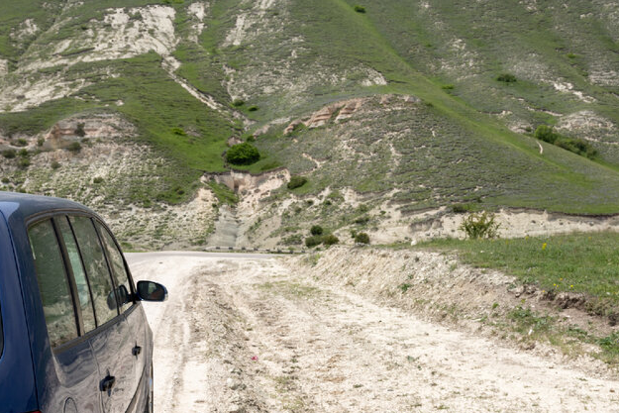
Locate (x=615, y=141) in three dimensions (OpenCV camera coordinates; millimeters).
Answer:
(28220, -6029, 68848)

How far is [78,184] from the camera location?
55.3m

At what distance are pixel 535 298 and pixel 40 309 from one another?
1027 centimetres

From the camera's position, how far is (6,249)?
2315mm

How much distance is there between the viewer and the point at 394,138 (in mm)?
55827

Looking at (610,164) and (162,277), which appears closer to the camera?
(162,277)

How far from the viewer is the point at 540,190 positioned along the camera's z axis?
48.2 m

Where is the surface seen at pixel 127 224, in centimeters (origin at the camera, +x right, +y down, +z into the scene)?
(-1400, 136, 5143)

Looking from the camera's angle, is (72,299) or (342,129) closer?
(72,299)

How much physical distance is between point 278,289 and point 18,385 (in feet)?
54.4

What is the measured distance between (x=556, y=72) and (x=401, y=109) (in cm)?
2891

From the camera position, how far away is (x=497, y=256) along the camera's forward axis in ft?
49.3

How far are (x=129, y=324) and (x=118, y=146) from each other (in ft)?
188

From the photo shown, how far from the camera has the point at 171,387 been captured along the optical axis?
762 centimetres

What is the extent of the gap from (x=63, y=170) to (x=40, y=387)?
5828cm

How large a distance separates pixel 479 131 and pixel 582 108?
2002 centimetres

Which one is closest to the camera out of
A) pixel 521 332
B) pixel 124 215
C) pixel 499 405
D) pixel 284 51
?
pixel 499 405

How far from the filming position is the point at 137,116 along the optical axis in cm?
6323

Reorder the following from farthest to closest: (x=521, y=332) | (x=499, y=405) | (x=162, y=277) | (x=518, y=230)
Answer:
(x=518, y=230), (x=162, y=277), (x=521, y=332), (x=499, y=405)

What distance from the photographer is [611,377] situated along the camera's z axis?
27.4ft

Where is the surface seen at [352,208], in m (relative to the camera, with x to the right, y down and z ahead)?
(2.88, 0.16, 49.45)

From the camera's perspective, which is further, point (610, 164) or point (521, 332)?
point (610, 164)

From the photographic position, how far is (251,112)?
71.5m
